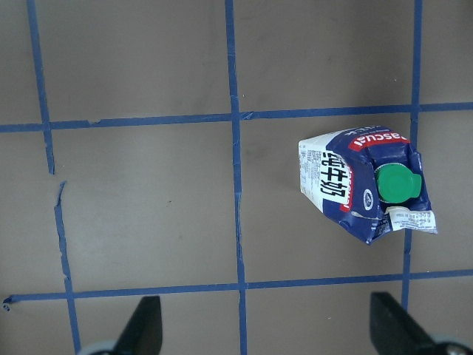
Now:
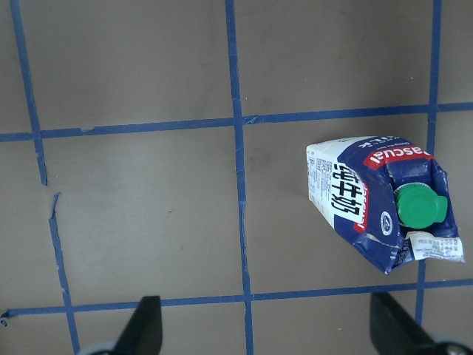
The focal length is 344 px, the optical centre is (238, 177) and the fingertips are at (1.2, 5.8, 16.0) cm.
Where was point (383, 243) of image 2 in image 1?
[365, 217]
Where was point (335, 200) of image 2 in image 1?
[323, 185]
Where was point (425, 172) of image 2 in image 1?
[402, 154]
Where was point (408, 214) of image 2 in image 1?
[387, 190]
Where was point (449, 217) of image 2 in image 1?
[423, 192]
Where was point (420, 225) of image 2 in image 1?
[397, 200]
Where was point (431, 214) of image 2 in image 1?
[408, 189]
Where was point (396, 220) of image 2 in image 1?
[376, 195]
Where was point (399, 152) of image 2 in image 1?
[379, 137]
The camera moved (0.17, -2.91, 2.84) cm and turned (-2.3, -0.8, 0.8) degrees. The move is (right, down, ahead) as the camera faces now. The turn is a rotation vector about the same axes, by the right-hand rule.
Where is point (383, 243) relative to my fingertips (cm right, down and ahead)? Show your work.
Same point in image 1: (365, 217)
Lens distortion: small
With the camera's turn undone = (365, 217) rotated by (2.3, 0.8, -0.8) degrees = (370, 201)
Parallax in y = 201 - 243 = -42 px
Pixels from centre = 201 - 177 = 24 px
Depth = (focal length * move down - pixels from centre * move ahead) / parallax = (344 * (-2.91) - 24 * 2.84) / (-42) = (-1001.04 - 68.16) / (-42) = -1069.2 / (-42) = 25.5 cm
Right of the camera = (x - centre x) * depth / focal length = (383 - 238) * 25.5 / 344 = 10.7 cm
Down from the camera = (y - centre y) * depth / focal length = (243 - 177) * 25.5 / 344 = 4.9 cm
From the fingertips = (right, down, depth) - fingertips = (10.7, 4.9, 25.5) - (1.2, 5.8, 16.0) = (9.5, -0.9, 9.5) cm
Would the fingertips close on that exact spot? no
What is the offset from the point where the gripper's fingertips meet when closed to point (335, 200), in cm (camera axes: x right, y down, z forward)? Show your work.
Same point in image 1: (323, 185)
Lens distortion: small
With the camera's turn undone = (323, 185) rotated by (2.3, 0.8, -0.8) degrees = (328, 170)
Parallax in y = 170 - 200 = -30 px
Pixels from centre = 170 - 177 = -7 px
Depth = (focal length * move down - pixels from centre * move ahead) / parallax = (344 * (-2.91) - (-7) * 2.84) / (-30) = (-1001.04 - (-19.88)) / (-30) = -981.16 / (-30) = 32.7 cm
Right of the camera = (x - centre x) * depth / focal length = (335 - 238) * 32.7 / 344 = 9.2 cm
Down from the camera = (y - centre y) * depth / focal length = (200 - 177) * 32.7 / 344 = 2.2 cm
From the fingertips = (right, down, depth) - fingertips = (9.2, 2.2, 32.7) - (1.2, 5.8, 16.0) = (8.0, -3.6, 16.7) cm
Would the fingertips close on that exact spot? no
